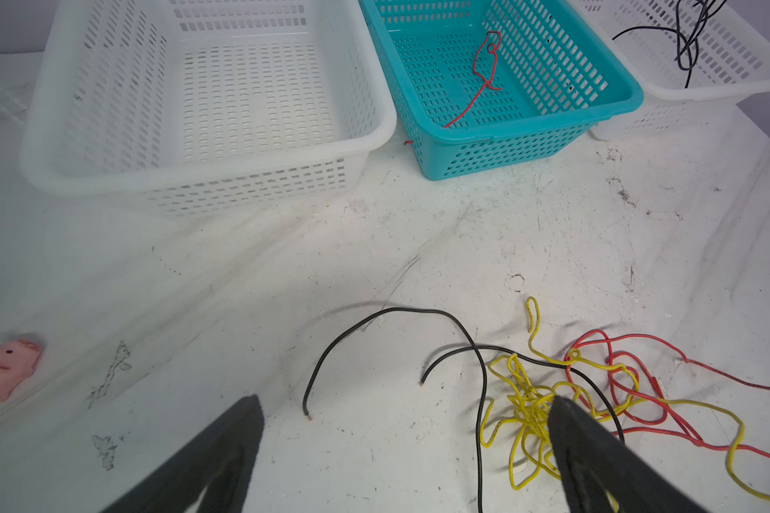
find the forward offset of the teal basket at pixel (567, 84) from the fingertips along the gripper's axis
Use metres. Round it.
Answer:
0.36m.
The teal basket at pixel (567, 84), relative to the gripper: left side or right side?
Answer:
Right.
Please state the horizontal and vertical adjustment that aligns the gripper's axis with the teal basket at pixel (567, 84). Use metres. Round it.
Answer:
0.21m to the right, then 0.10m up.
